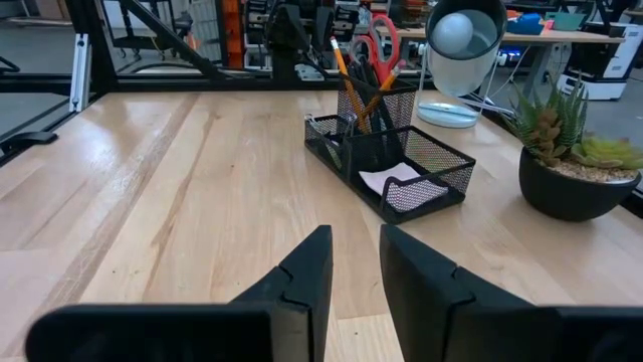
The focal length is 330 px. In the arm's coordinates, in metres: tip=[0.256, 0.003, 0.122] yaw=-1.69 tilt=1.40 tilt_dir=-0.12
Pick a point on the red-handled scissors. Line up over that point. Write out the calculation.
Red-handled scissors: pixel (383, 63)
Spot straight below the gripper: below the picture
Error right in the picture: about 0.066 m
Error up in the picture: about 0.356 m
Picture right, in the arm's axes = (cos(yaw), sin(yaw)) = (cos(-1.69), sin(-1.69)) = (-0.119, -0.993)
Picture up, in the arm's axes = (-sin(yaw), cos(yaw)) = (0.993, -0.119)
Move = error right * picture right + error up * picture up = 0.066 * (-0.119, -0.993) + 0.356 * (0.993, -0.119) = (0.346, -0.108) m
Goal = tip + move = (0.256, 0.003) + (0.346, -0.108) = (0.602, -0.105) m
Length of the move = sqrt(0.346^2 + (-0.108)^2) = 0.362 m
Lined up before the move (within 0.02 m)? 0.362 >= 0.02, so no
